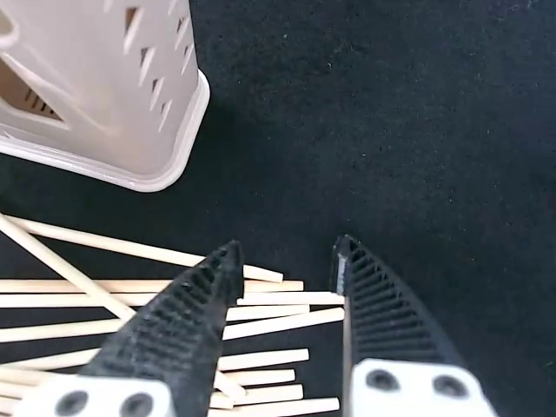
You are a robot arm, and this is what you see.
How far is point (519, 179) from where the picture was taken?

about 20.0 cm

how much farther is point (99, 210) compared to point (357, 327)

about 9.6 cm

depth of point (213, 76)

about 20.9 cm

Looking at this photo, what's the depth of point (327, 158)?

about 20.0 cm

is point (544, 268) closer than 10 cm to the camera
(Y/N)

N

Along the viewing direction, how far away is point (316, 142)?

about 20.3 cm

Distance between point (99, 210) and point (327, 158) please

about 11.5 cm

